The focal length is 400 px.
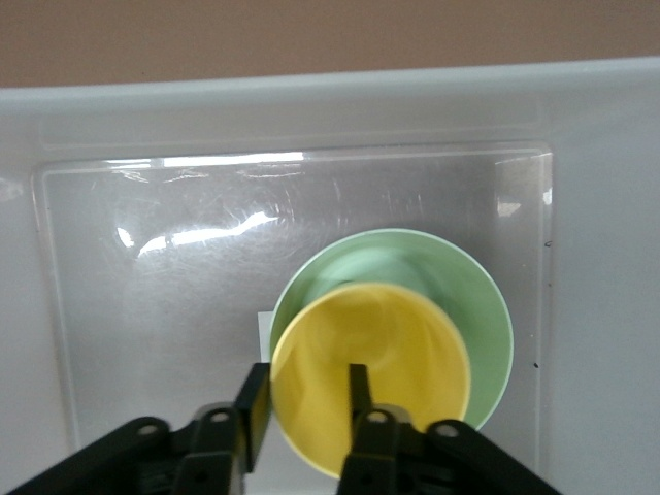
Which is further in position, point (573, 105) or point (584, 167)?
point (584, 167)

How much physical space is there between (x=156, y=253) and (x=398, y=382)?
0.505 feet

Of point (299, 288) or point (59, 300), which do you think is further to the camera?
point (59, 300)

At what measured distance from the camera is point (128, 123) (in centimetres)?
16.3

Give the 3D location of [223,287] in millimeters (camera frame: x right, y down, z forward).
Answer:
(-65, 21, 236)

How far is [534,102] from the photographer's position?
0.524 feet

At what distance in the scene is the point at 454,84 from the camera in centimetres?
13.1

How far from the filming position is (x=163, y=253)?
23.3 cm

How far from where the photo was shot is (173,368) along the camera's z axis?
24.1 centimetres

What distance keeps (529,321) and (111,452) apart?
0.745 ft

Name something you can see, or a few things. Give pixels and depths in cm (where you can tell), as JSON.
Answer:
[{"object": "small white label", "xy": [262, 335]}, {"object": "cup", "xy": [393, 361], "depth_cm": 20.4}, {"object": "bowl", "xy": [453, 279], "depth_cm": 21.2}, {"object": "box floor", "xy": [206, 268], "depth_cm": 23.5}]

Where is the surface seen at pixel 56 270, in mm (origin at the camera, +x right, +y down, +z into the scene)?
(-163, 11, 233)

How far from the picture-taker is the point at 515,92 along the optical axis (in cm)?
14.1

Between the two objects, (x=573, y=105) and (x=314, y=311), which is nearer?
(x=573, y=105)

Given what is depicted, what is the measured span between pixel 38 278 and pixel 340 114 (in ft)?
0.645

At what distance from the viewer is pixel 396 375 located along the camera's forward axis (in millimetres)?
198

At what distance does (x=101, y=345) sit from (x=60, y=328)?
0.085 feet

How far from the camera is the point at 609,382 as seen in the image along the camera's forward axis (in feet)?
0.745
